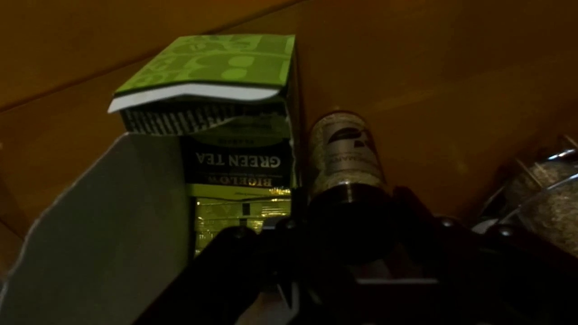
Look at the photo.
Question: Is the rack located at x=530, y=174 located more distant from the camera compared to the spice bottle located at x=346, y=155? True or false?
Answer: True.

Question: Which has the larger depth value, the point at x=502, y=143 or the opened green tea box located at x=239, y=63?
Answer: point at x=502, y=143

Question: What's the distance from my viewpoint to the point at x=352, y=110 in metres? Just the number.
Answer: 0.215

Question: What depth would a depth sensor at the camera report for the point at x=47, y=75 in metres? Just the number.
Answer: 0.213

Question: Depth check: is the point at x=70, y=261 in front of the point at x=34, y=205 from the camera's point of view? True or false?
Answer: True.

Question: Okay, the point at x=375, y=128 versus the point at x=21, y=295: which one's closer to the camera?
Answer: point at x=21, y=295

